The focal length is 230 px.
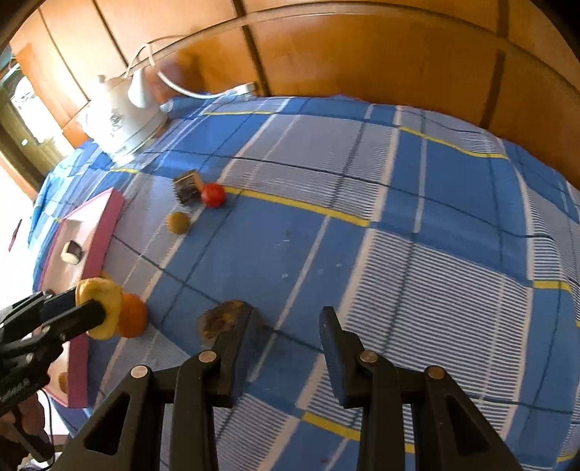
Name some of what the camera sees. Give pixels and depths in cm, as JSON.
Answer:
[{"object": "orange", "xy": [133, 316], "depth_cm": 15.6}, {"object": "dark brown disc", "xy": [220, 320], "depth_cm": 14.4}]

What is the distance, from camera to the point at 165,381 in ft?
0.200

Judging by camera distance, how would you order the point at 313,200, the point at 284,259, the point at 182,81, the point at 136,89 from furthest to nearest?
the point at 182,81 → the point at 136,89 → the point at 313,200 → the point at 284,259

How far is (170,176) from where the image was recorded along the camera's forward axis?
0.281m

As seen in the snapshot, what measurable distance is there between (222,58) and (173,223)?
0.345 metres

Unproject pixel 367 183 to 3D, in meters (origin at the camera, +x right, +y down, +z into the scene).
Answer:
(0.074, -0.051, 0.211)

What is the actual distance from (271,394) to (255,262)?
0.106 meters

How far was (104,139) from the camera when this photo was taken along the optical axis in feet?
1.003

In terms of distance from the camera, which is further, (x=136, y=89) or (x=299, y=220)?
(x=136, y=89)

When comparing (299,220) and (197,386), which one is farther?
(299,220)

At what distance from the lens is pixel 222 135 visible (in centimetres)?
30.8

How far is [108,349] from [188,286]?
0.401 ft

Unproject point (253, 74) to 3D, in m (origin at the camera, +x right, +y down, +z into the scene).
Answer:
(-0.065, -0.299, 0.349)

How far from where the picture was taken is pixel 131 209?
0.870 ft

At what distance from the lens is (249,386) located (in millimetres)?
137

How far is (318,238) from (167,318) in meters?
0.150

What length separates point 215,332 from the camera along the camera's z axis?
13.7cm

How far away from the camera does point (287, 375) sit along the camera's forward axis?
13.8cm
